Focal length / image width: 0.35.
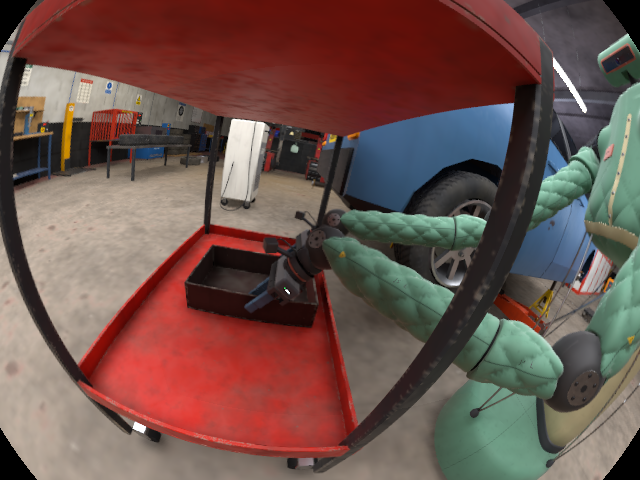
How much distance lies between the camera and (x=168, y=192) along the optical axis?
2.346 meters

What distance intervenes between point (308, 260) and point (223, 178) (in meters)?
2.113

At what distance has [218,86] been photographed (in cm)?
29.6

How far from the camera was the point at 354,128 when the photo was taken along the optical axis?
0.536 meters

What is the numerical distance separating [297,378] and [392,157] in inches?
27.32

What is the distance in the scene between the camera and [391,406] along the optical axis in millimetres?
178

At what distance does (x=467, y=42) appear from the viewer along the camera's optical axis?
0.074m

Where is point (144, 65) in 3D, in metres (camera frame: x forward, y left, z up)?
(0.160, 0.227, 0.226)

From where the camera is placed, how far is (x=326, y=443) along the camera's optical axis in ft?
0.851

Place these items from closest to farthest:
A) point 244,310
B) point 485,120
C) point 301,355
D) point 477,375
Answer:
point 477,375 → point 301,355 → point 244,310 → point 485,120

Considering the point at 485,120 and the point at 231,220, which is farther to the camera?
the point at 231,220

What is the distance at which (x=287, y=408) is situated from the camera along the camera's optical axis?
12.33 inches

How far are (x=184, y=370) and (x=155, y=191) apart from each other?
283.2cm

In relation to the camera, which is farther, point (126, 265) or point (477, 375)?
point (126, 265)

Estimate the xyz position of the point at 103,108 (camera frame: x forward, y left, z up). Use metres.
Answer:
(2.959, 5.403, 3.282)

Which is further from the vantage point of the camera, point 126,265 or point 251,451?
point 126,265

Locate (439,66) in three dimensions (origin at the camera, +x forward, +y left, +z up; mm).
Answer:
(117, -91, 132)

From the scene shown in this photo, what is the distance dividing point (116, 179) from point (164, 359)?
3877 mm

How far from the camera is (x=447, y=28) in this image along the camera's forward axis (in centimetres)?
7.0

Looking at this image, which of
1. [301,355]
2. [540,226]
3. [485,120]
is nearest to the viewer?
[301,355]

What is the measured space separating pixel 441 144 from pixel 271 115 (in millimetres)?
556

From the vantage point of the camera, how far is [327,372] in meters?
0.411

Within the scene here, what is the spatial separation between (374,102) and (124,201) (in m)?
2.655
